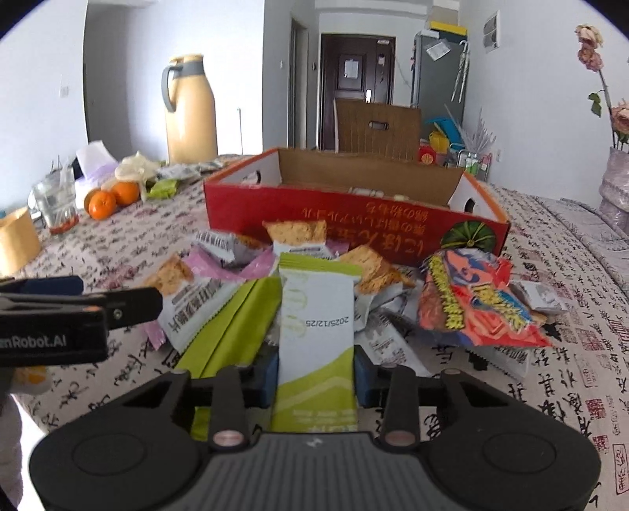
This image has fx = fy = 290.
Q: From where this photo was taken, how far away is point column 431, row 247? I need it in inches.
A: 10.8 inches
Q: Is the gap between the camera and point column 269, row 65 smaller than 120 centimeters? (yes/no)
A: No
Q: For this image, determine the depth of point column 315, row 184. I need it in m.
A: 0.497 meters
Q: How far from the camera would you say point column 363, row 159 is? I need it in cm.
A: 45.2 centimeters
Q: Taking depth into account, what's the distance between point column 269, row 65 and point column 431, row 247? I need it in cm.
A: 303.9 centimeters
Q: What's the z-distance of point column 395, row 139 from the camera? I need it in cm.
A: 115.4 centimeters
